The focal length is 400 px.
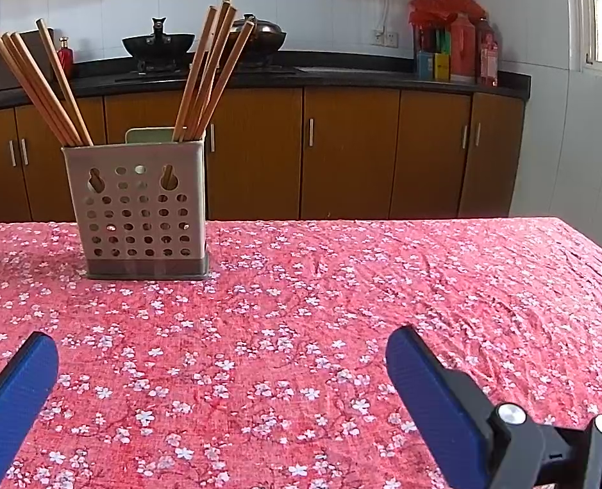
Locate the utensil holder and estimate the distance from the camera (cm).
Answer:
(142, 213), 35.1 cm

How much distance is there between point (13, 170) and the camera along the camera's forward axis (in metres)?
1.27

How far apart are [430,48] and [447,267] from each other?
1879 millimetres

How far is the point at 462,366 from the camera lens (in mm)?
298

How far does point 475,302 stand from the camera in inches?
15.20

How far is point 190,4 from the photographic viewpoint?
164.3 centimetres

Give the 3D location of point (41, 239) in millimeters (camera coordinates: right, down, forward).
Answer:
(-334, -3, 434)

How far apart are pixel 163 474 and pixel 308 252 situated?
12.11 inches

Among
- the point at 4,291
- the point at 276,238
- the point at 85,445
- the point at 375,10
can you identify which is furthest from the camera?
the point at 375,10

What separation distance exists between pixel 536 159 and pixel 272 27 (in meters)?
1.40

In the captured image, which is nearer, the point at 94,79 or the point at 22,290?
the point at 22,290

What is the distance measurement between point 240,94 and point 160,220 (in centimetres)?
116.0

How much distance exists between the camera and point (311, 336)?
327 mm

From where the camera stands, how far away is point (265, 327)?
33.6cm

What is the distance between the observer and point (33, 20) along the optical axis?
1.45 metres

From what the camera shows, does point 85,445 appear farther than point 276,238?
No

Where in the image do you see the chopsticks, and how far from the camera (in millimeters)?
(45, 84), 251 millimeters

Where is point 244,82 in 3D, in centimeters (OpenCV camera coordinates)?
(-19.4, -59.9, 136.7)

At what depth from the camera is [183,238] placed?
37.2 cm
